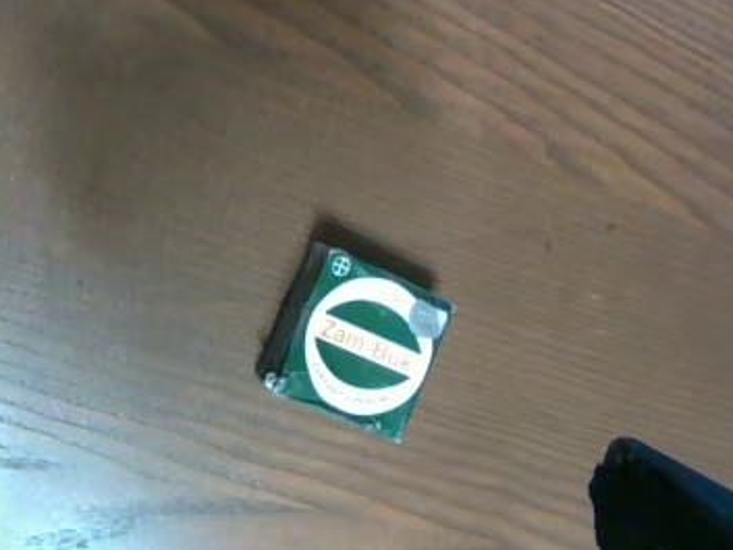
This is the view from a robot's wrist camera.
What's the z-distance of the spot at pixel (239, 355) from the camera? -> 11.0 in
closer to camera: the spot at pixel (142, 79) or the spot at pixel (655, 372)? -> the spot at pixel (142, 79)
How far back from the lens is the spot at pixel (505, 505)? -> 13.3 in
Determine whether the spot at pixel (657, 204) is positioned at a distance of less than 6 in from the camera. -> nope
What's the z-distance of the spot at pixel (420, 148) from the camera? -> 12.2 in
